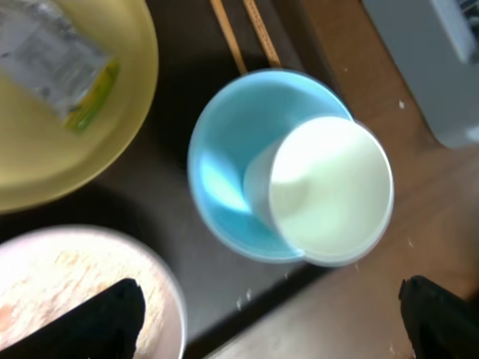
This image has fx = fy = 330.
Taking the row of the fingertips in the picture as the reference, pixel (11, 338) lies below it.
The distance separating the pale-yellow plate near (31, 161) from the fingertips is 18.2 centimeters.
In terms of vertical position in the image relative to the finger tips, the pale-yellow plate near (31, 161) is further up.
